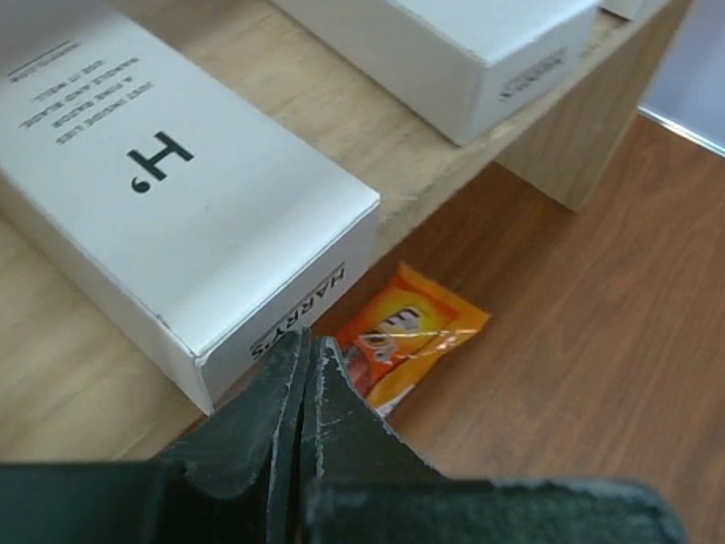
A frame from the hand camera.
Q: How far apart are point (148, 142) and point (590, 166) in real space, point to point?
A: The distance separating point (148, 142) and point (590, 166) is roughly 36.3 centimetres.
Q: How far off is point (175, 149) from whoever took this picture?
A: The camera is separated from point (175, 149) by 14.0 centimetres.
Q: Need the farther of point (432, 112) and point (101, 46) from the camera.
A: Comparing point (432, 112) with point (101, 46), the object at greater depth is point (432, 112).
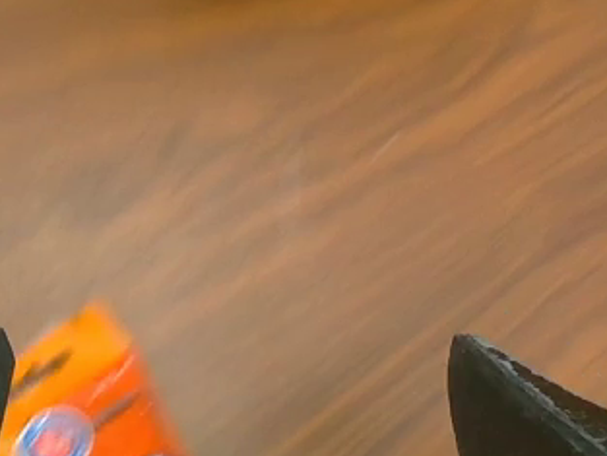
Q: How far apart are point (476, 37) and point (472, 402) in real space, point to point?
A: The distance separating point (476, 37) and point (472, 402) is roughly 33.2 centimetres.
Q: How far off is point (543, 290) from whoever took this picture?
A: The camera is separated from point (543, 290) by 40.3 centimetres.
Q: Need the farther of point (181, 251) and point (476, 37) from the camera.
A: Comparing point (181, 251) with point (476, 37), the object at greater depth is point (476, 37).
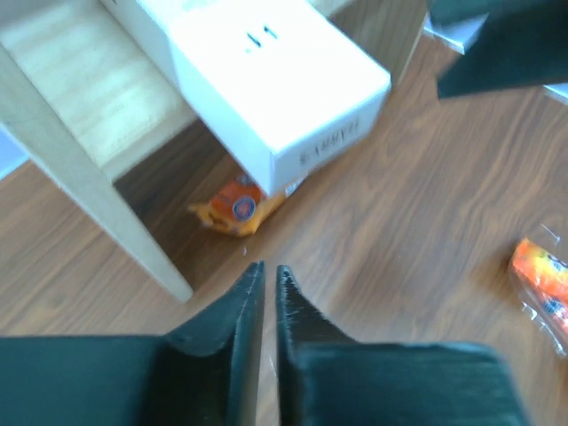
Q: How far apart are point (398, 151) and point (411, 122) in real space, point to point?
A: The distance separating point (398, 151) and point (411, 122) is roughly 5.4 centimetres.
Q: How far off is point (437, 252) from whoever took this picture?
A: The camera is separated from point (437, 252) by 36.6 centimetres.
Q: Need the farther of point (411, 122) and point (128, 82) from the camera.
A: Comparing point (411, 122) with point (128, 82), the object at greater depth is point (411, 122).
